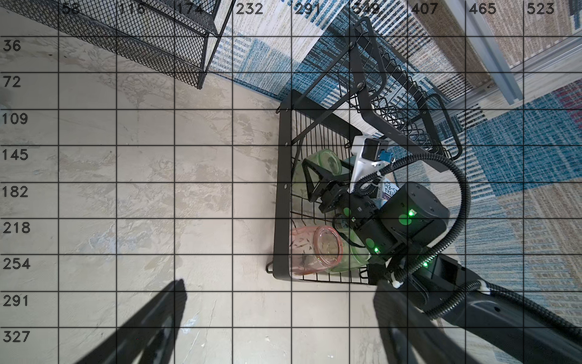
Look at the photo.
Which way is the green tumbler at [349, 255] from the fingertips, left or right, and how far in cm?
Something like 12.4 centimetres to the right.
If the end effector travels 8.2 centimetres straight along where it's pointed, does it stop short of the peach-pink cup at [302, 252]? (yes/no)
yes
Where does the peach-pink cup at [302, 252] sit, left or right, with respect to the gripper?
right
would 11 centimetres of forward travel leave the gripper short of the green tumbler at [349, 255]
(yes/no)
yes
